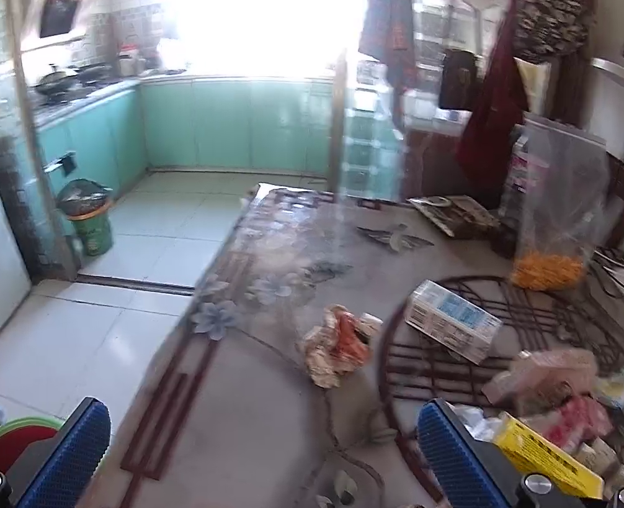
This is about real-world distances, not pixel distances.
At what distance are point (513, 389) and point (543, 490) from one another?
322 millimetres

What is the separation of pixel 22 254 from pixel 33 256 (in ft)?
0.23

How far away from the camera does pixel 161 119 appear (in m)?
2.57

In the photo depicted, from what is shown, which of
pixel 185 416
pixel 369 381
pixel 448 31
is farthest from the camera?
pixel 448 31

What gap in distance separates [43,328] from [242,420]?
1508mm

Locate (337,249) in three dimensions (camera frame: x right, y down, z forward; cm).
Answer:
(3.9, -0.7, 58.7)

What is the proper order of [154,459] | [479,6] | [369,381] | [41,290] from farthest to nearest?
[41,290], [479,6], [369,381], [154,459]

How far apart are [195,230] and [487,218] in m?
1.70

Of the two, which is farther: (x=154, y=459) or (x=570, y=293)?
(x=570, y=293)

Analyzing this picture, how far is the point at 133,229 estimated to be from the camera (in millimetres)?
2061

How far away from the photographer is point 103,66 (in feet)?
7.06

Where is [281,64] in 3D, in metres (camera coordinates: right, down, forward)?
(-0.189, -1.445, 2.651)

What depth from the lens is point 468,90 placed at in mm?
973

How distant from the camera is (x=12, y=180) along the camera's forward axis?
135.9cm

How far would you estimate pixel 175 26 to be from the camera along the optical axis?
259.4 centimetres

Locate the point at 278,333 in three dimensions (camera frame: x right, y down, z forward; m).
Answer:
(-0.038, 0.091, 0.431)

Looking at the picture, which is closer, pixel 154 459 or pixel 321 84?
pixel 154 459

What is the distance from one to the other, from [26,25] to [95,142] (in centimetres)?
95.4

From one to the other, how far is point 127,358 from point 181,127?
6.267 ft

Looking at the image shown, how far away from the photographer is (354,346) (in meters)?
0.38

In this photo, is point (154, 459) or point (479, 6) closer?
point (154, 459)

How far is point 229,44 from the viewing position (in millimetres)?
2647

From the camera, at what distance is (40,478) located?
5.7 cm
